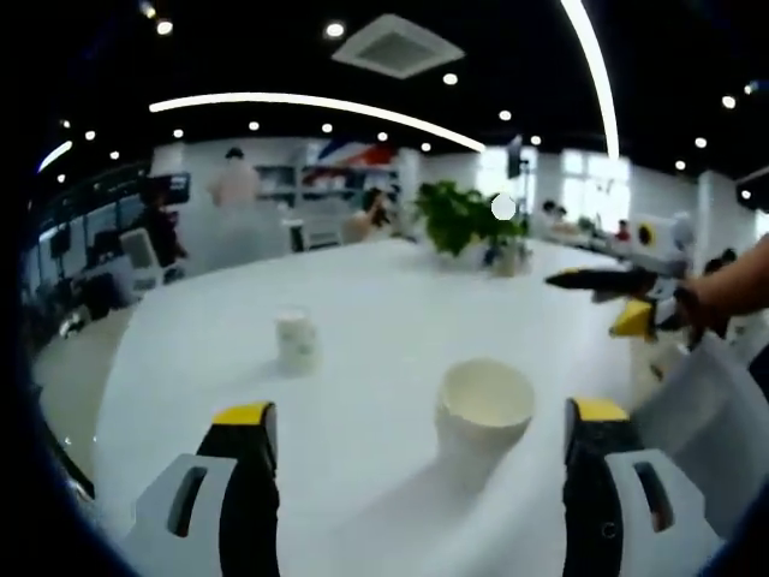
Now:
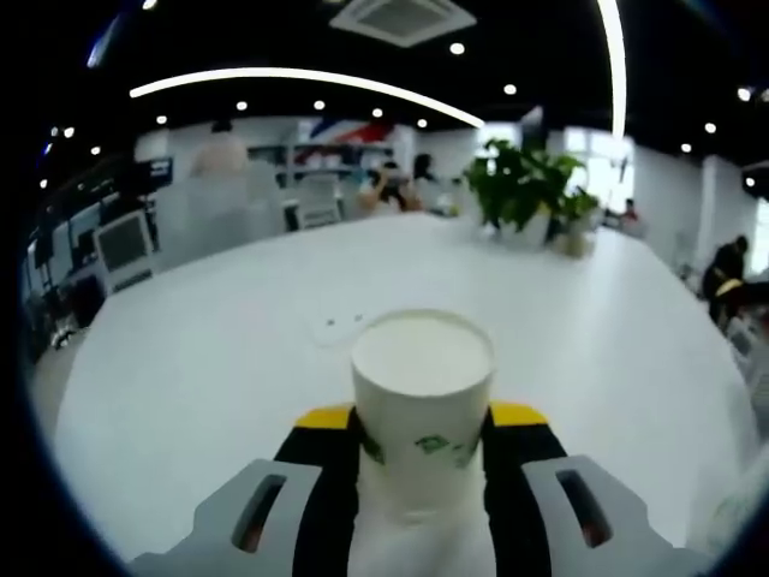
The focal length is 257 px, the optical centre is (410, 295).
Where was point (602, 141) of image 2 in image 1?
[598, 162]
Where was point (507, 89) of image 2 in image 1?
[502, 115]
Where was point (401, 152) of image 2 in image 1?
[406, 174]
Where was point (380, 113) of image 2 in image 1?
[385, 137]
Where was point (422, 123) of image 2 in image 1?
[426, 146]
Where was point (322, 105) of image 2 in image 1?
[330, 128]
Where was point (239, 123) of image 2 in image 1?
[251, 142]
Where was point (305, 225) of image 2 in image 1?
[310, 244]
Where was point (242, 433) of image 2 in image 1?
[244, 349]
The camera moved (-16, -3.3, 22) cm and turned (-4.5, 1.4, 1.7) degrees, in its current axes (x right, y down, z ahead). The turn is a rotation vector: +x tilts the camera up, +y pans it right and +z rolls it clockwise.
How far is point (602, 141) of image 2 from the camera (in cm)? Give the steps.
In image 1: (598, 162)
Lens distortion: too large to triangulate
Depth by eye ~ 329.8 cm
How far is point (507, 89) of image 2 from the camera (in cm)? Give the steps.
In image 1: (502, 115)
Lens distortion: too large to triangulate
Depth by eye ~ 275.2 cm
